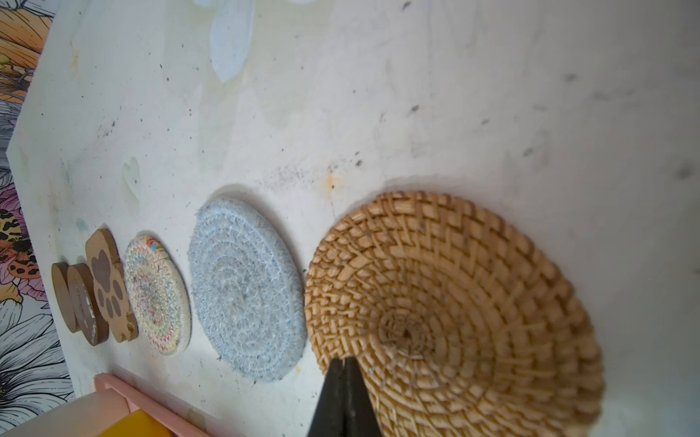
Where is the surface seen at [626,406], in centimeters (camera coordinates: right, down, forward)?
(8.1, 4.7, 7.0)

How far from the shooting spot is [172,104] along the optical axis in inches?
6.40

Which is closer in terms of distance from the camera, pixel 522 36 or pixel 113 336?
pixel 522 36

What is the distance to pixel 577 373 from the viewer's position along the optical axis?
7.1 centimetres

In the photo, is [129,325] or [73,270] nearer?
[129,325]

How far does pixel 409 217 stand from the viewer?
88mm

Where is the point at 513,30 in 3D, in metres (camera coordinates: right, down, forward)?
(0.048, -0.053, 0.069)

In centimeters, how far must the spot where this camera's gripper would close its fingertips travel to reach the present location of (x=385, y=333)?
2.2

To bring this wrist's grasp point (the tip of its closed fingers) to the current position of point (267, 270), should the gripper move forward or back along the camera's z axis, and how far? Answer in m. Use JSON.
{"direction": "forward", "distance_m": 0.038}

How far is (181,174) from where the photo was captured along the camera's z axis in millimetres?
172

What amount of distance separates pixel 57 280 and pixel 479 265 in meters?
0.60

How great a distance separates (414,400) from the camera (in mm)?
97

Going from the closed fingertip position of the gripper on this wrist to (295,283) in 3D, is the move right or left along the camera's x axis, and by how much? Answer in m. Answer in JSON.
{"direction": "left", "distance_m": 0.023}

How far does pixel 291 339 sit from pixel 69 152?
14.43 inches

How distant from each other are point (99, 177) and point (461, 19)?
0.34m

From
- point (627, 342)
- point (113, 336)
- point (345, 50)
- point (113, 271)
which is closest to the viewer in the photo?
point (627, 342)

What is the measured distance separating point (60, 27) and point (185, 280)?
27.5 centimetres

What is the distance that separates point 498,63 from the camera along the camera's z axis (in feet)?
0.24

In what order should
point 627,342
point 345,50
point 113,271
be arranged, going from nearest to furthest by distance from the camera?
1. point 627,342
2. point 345,50
3. point 113,271

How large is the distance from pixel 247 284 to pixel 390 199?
0.10 m

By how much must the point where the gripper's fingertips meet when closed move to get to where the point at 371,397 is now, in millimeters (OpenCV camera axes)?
(14, 17, 13)

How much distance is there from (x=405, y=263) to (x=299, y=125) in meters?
0.07

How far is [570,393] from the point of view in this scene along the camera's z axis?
0.235 ft

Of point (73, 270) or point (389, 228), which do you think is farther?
point (73, 270)

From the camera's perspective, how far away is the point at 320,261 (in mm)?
113

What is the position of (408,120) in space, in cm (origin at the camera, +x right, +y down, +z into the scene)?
(2.4, -3.7, 8.7)

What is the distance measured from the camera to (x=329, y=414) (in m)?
0.07
